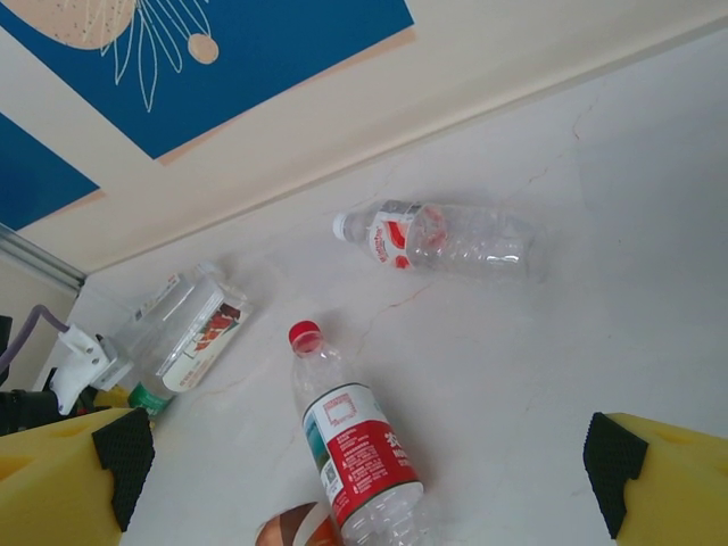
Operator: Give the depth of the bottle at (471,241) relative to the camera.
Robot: Somewhere near 37.4cm.
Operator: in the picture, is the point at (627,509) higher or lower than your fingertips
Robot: In the picture, the point at (627,509) appears lower than the fingertips.
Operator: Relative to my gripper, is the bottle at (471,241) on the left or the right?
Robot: Hmm, right.
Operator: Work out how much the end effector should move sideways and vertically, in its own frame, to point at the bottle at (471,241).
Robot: It's 8.8cm right and 7.3cm down.
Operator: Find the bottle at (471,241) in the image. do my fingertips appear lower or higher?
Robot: In the image, the fingertips appear lower than the bottle at (471,241).
